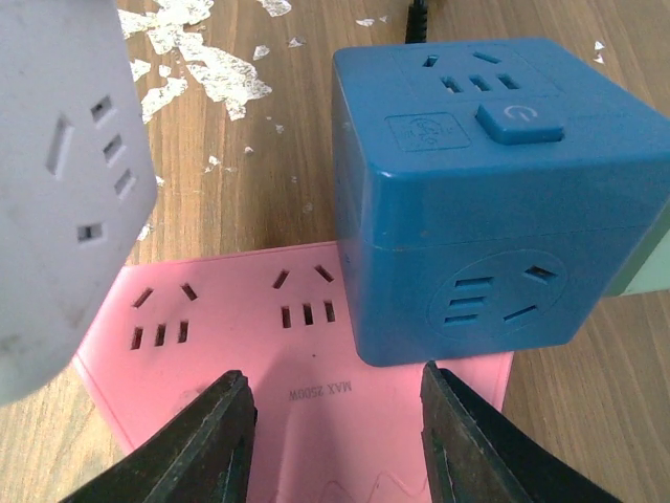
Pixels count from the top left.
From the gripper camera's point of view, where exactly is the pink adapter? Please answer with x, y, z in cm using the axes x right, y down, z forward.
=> -2.0, 1.7, 11.6
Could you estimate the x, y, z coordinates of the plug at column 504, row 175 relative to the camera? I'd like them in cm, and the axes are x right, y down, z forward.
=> 2.7, -1.2, 6.6
